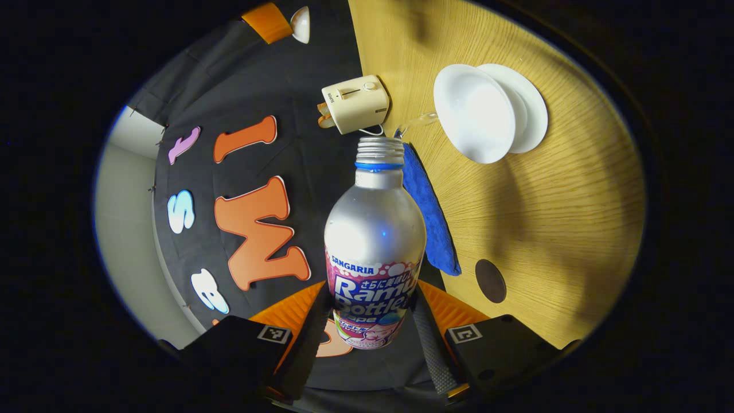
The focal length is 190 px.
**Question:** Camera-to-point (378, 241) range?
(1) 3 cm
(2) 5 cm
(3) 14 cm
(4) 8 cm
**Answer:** (4)

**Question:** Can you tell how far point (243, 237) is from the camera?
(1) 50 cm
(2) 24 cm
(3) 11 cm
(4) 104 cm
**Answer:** (1)

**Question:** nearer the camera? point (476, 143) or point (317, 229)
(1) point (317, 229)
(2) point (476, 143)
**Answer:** (2)

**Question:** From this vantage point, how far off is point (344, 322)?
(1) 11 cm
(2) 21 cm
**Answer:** (1)

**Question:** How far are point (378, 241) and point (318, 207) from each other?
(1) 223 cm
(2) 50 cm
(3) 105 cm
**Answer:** (2)

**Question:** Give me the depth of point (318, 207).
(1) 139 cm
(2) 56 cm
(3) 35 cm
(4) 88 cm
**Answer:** (2)

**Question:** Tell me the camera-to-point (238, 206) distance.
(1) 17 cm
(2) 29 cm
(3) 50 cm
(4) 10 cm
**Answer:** (3)

